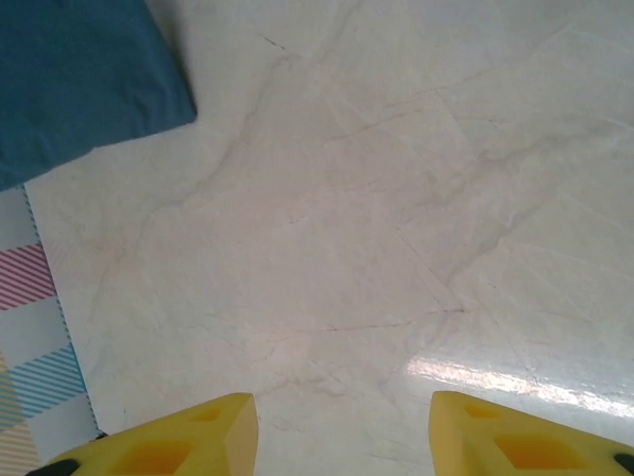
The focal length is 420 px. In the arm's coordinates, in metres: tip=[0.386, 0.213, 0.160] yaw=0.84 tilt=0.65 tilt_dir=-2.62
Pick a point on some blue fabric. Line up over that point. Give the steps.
Blue fabric: pixel (90, 79)
Where the gripper would land: (512, 262)
Gap right in the picture ~ -0.302 m
Gap up in the picture ~ 0.109 m
Picture right, in the arm's axes = (cos(yaw), sin(yaw)) = (cos(0.84), sin(0.84)) = (0.667, 0.745)
Picture up, in the arm's axes = (-sin(yaw), cos(yaw)) = (-0.745, 0.667)
Move = gap right * picture right + gap up * picture up = -0.302 * (0.667, 0.745) + 0.109 * (-0.745, 0.667) = (-0.283, -0.152) m
New position = tip + move = (0.386, 0.213) + (-0.283, -0.152) = (0.103, 0.061) m
Length of the move = sqrt((-0.283)**2 + (-0.152)**2) = 0.321 m
Lined up to begin with (within 0.02 m)? 0.321 >= 0.02, so no
